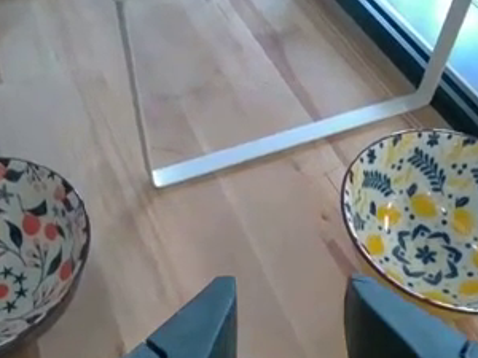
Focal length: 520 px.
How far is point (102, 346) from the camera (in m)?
0.285
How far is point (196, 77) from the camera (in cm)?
42.0
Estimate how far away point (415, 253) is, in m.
0.315
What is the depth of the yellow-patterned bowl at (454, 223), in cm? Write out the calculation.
True size ≈ 10.5 cm
Edges: (454, 132), (454, 309)
Size in pixels = 309 - 132 = 177 px
Distance = focal length × true size / size in pixels = 520 × 10.5 / 177 = 30.8 cm
